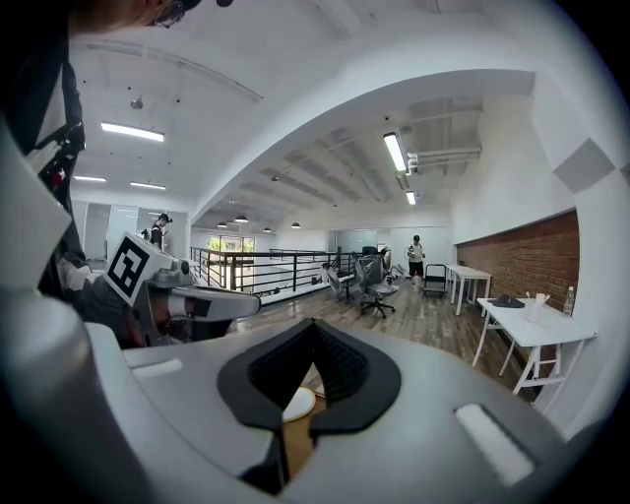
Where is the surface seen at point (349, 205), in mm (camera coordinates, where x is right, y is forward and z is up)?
(1434, 5903, 1682)

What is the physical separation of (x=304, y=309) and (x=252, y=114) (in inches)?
138.99

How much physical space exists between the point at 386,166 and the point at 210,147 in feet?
15.29

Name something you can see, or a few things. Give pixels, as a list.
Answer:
- person [415, 258]
- slipper [298, 402]

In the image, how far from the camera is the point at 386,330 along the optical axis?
1.85m

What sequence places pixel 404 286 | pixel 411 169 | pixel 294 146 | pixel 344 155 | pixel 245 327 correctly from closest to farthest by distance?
pixel 294 146 < pixel 245 327 < pixel 411 169 < pixel 344 155 < pixel 404 286

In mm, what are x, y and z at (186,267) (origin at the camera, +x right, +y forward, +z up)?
(-183, 171, -30)

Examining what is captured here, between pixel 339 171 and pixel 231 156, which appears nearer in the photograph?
pixel 231 156

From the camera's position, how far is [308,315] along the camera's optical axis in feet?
7.77

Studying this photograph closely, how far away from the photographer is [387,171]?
148.43 inches

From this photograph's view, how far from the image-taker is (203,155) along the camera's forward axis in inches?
123.19

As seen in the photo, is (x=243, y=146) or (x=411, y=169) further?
(x=411, y=169)

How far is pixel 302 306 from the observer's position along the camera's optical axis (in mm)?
2743

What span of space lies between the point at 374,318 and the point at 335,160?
11.678ft

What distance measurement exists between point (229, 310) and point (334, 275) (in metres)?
3.15

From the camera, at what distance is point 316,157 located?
11.599 feet

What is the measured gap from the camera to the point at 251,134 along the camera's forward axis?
69.73 inches

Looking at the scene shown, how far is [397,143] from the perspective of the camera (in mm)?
1901
